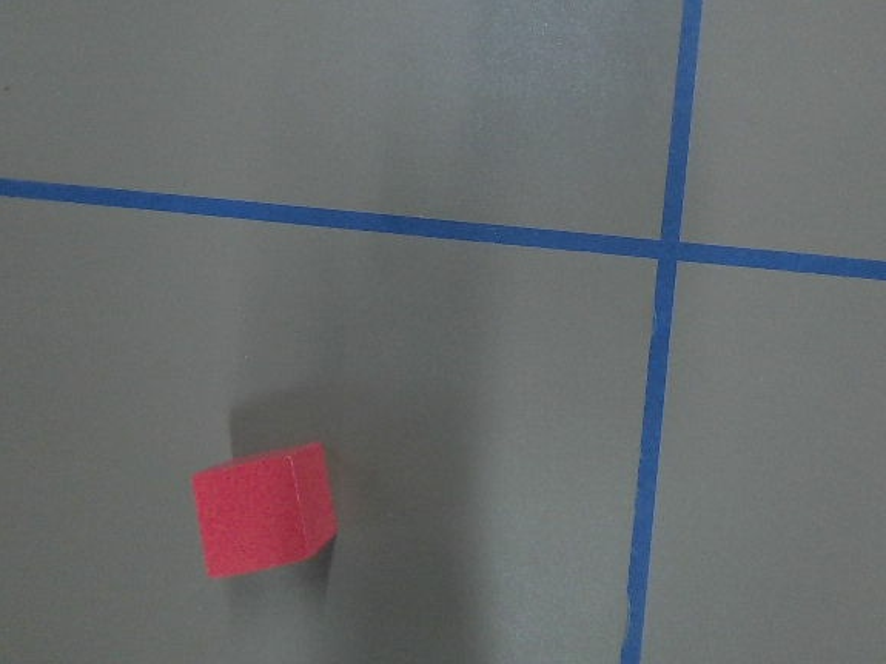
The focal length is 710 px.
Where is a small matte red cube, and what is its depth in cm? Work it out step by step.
Position in the image: (267, 513)
Opposite edges: (201, 524), (330, 498)
Apparent size = √((330 − 201)² + (524 − 498)²) = 132 px
True size ≈ 6.6 cm
Depth = focal length × true size / apparent size = 710 × 6.6 / 132 = 35.5 cm
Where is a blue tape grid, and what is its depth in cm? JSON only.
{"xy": [667, 248], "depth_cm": 38.2}
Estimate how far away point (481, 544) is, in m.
0.380
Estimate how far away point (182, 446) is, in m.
0.393
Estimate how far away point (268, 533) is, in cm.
33.3
